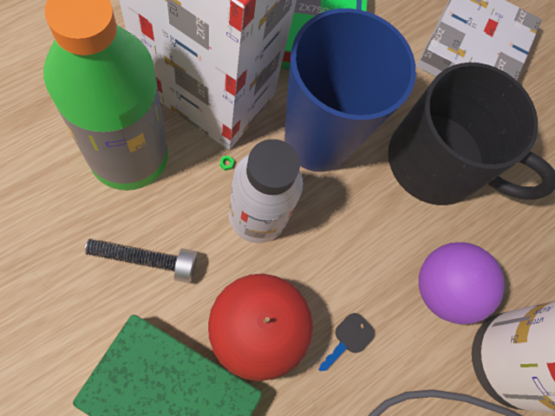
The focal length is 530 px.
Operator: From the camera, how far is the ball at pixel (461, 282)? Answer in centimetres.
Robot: approximately 34.6 centimeters
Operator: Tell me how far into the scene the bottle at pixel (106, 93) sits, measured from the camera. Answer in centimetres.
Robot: approximately 27.5 centimeters
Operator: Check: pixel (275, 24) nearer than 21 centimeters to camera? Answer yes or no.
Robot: no
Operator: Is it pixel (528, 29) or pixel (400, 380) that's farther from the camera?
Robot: pixel (528, 29)
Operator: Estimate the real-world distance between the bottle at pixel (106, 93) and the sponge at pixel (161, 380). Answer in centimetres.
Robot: approximately 17.5 centimeters
